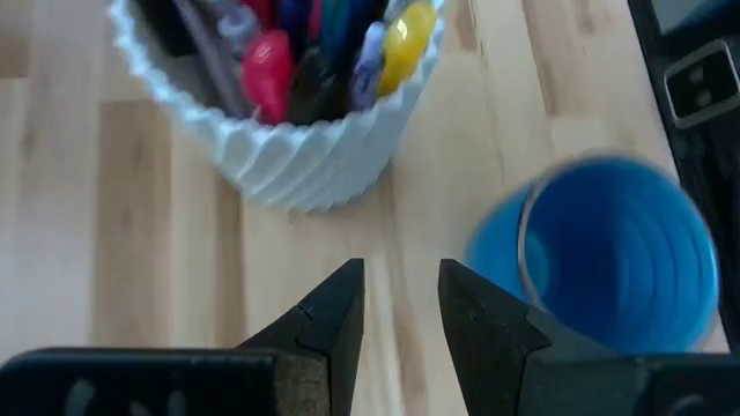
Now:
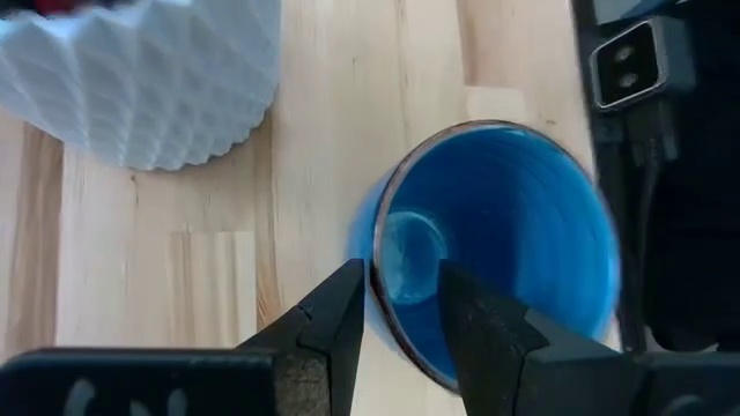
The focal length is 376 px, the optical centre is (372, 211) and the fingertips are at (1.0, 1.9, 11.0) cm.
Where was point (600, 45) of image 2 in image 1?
[669, 68]
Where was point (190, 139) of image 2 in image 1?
[337, 184]
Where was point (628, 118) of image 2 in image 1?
[710, 130]
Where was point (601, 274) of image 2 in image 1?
[704, 281]
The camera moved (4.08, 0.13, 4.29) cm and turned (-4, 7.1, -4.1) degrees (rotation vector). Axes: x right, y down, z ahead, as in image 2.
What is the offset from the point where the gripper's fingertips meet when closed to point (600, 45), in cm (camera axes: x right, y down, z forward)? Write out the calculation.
In image 1: (669, 68)
Lens distortion: small
With the camera's turn undone = (669, 68) rotated by (4, -7.1, 4.1) degrees = (616, 70)
Parallax in y = 70 - 45 = 25 px
Pixels from centre = 70 - 211 = -141 px
Depth = (focal length × move down - pixels from centre × move ahead) / parallax = (376 × 0.13 - (-141) × 4.29) / 25 = (48.88 - (-604.89)) / 25 = 653.77 / 25 = 26.2 cm
Right of the camera ≈ 16.1 cm
Down from the camera ≈ -11.7 cm
Offset = (right, down, depth) - fingertips = (16.1, -11.7, 26.2) - (1.0, 1.9, 11.0) = (15.1, -13.6, 15.2) cm
Would the fingertips close on that exact spot? no
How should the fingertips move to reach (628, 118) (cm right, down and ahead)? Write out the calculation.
In image 1: (710, 130)
Lens distortion: small
With the camera's turn undone = (710, 130) rotated by (4, -7.1, 4.1) degrees = (643, 132)
Parallax in x = 643 - 628 = 15 px
Pixels from centre = 643 - 372 = 271 px
Depth = (focal length × move right - pixels from centre × move ahead) / parallax = (376 × 4.08 - 271 × 4.29) / 15 = (1534.08 - 1162.59) / 15 = 371.49 / 15 = 24.8 cm
Right of the camera ≈ 17.1 cm
Down from the camera ≈ -6.2 cm
Offset = (right, down, depth) - fingertips = (17.1, -6.2, 24.8) - (1.0, 1.9, 11.0) = (16.1, -8.1, 13.8) cm
Would the fingertips close on that exact spot? no
